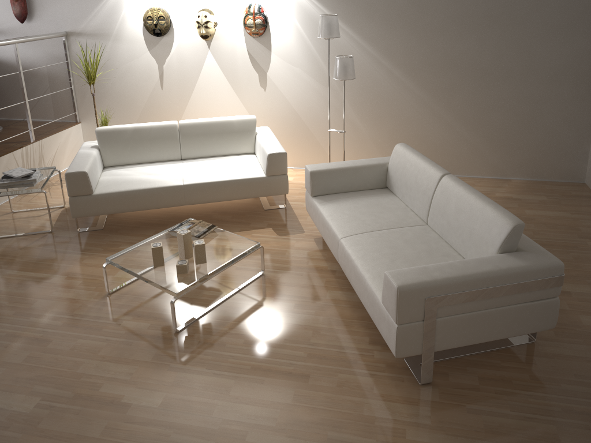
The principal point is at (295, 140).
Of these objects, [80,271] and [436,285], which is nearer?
[436,285]

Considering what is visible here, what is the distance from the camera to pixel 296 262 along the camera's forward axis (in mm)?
3660

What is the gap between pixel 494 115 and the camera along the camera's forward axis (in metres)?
4.95

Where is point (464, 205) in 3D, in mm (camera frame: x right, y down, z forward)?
(980, 377, 2933)

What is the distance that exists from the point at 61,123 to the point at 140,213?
2130 millimetres

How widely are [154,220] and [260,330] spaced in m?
1.83

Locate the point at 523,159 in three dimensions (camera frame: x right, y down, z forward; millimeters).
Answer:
(2261, 187, 5019)

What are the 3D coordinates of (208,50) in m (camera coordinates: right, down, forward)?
(-0.92, -0.96, 5.37)

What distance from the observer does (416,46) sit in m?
4.92

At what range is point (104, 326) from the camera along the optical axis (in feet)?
9.88

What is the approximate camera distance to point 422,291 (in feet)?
7.68

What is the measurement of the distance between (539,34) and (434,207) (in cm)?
244

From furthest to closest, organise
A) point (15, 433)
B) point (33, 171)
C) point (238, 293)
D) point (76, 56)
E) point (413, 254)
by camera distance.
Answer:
point (76, 56) → point (33, 171) → point (238, 293) → point (413, 254) → point (15, 433)

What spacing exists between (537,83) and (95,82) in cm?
468

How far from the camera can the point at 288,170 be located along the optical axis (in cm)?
550

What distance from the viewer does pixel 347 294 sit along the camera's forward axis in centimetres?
326

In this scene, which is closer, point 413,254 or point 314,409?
point 314,409

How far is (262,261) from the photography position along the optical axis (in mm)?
3502

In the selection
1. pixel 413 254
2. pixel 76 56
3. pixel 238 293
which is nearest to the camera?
pixel 413 254

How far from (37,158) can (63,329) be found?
2796 mm

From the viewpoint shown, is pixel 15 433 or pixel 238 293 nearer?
pixel 15 433

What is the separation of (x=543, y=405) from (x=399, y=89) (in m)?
3.23

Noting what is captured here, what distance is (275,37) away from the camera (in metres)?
5.18
